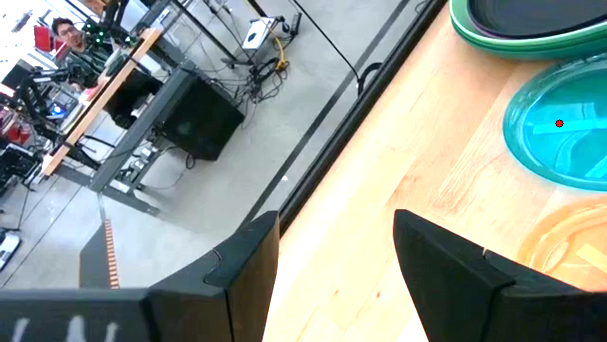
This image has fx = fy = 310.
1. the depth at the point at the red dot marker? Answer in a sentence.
The camera is separated from the point at the red dot marker by 30.6 centimetres.
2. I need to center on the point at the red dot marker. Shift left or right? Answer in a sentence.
To bring the tool in line with the point at the red dot marker, nudge it right.
